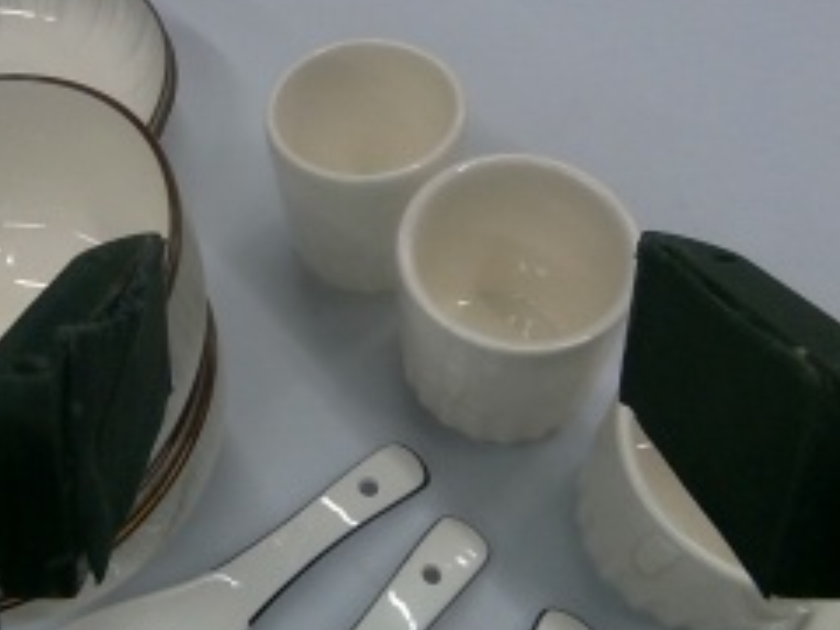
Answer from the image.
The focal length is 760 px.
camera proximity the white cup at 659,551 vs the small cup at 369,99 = the white cup
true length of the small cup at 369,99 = 0.080 metres
